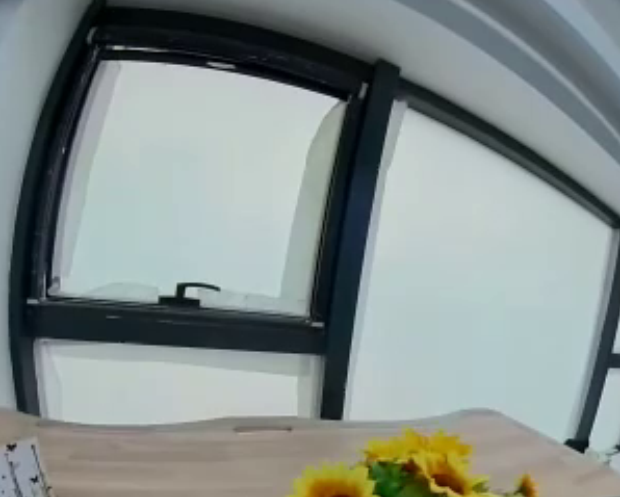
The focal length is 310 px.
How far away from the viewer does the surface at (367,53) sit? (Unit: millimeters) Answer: 986
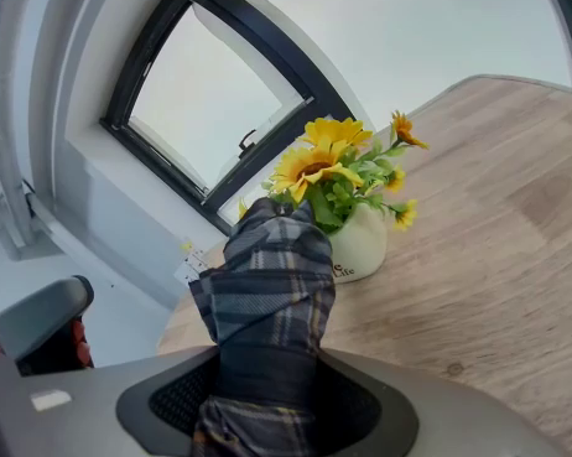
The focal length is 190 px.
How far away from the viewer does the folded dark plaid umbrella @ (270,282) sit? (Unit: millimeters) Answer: 89
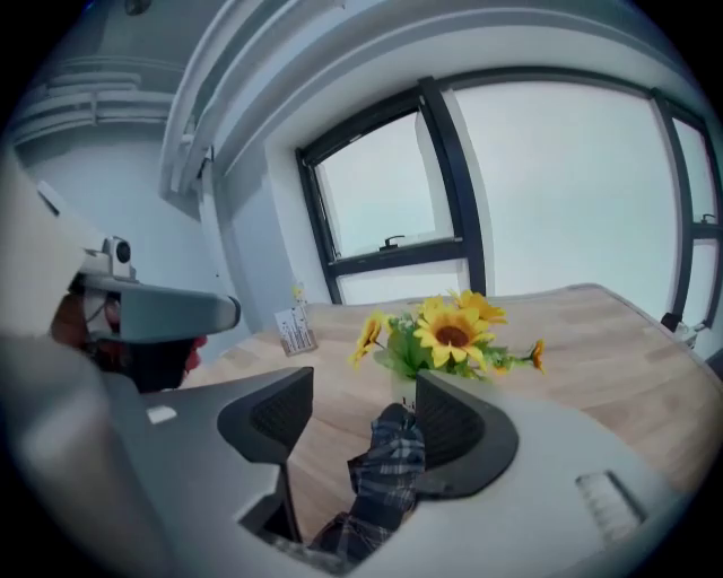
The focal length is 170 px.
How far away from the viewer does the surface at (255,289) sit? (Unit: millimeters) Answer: 1239
